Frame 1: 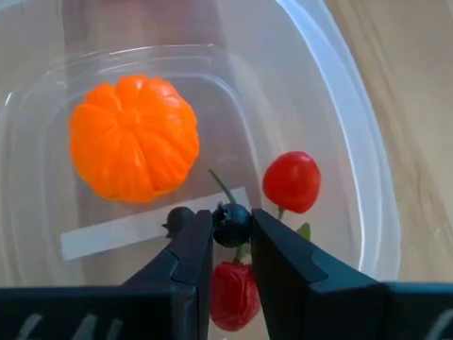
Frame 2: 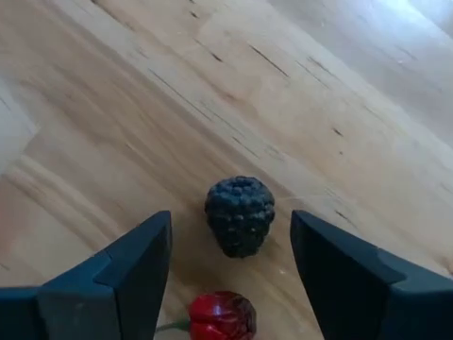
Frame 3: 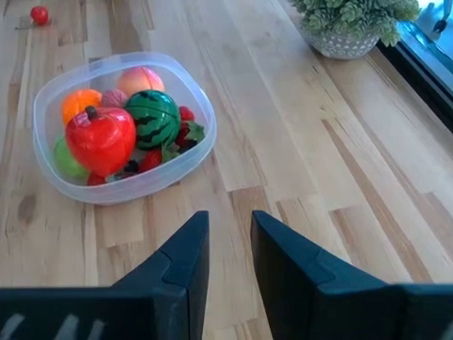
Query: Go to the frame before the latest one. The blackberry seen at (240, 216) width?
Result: 22 millimeters.
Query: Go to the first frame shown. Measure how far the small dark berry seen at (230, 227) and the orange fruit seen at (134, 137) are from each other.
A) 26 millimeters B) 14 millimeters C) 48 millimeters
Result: C)
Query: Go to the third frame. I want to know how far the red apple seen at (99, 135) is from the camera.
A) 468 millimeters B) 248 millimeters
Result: B)
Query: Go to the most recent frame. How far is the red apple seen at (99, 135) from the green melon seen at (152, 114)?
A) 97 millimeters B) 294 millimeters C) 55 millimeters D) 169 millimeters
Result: C)
